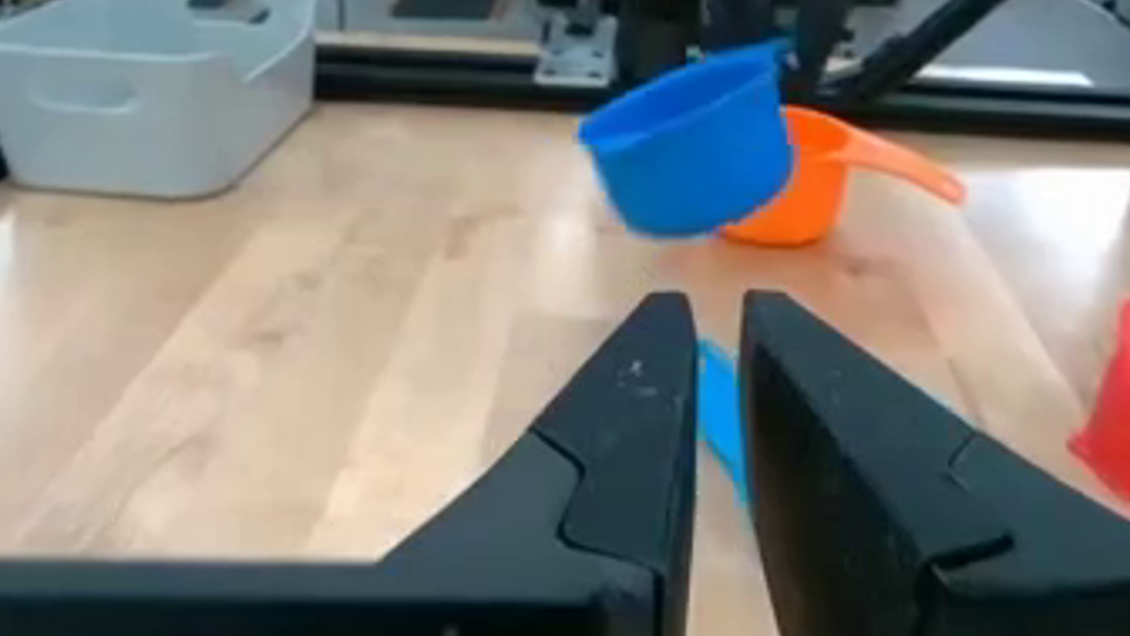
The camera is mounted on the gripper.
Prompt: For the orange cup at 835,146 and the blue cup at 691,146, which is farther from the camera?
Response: the orange cup

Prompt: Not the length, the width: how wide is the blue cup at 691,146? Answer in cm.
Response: 7.1 cm

